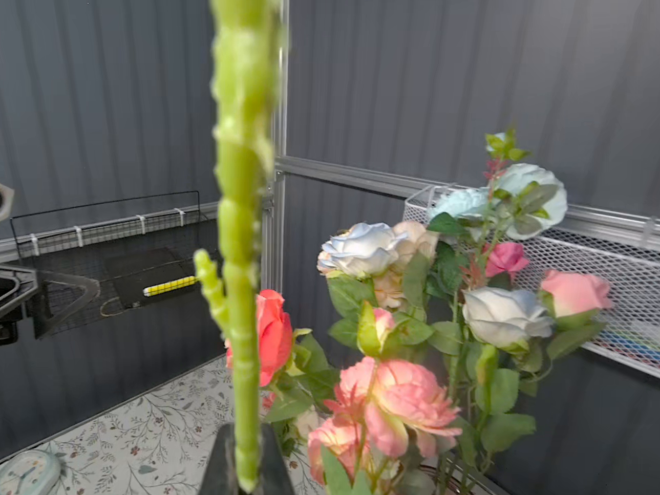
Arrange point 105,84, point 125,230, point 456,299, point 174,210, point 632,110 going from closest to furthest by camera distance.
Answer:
point 456,299 → point 632,110 → point 105,84 → point 125,230 → point 174,210

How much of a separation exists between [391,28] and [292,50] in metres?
0.254

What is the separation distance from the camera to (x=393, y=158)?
2.285 ft

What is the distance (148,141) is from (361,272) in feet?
1.739

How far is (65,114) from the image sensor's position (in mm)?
517

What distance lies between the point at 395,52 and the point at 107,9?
20.18 inches

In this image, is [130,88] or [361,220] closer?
[130,88]

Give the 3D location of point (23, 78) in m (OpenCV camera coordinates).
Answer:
(-0.495, -0.261, 0.459)

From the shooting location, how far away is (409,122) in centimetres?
66.5

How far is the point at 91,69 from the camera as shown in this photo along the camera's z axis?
532 mm

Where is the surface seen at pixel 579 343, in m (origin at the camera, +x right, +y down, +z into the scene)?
(0.244, 0.092, 0.423)

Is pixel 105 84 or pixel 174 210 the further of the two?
pixel 174 210

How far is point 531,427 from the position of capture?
363 millimetres

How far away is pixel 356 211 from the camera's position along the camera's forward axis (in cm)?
78.1

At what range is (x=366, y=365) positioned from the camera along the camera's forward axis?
9.84 inches

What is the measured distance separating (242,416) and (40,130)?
2.226 feet

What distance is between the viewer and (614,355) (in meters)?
0.441

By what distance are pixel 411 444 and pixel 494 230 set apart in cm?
28.1

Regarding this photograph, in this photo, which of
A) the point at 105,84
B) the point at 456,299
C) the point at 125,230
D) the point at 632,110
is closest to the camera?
the point at 456,299

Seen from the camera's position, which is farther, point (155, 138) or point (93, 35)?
point (155, 138)

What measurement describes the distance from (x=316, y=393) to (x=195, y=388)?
556mm

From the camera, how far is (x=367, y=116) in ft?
2.339

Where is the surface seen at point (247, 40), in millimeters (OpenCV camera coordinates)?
(-11, -24, 42)
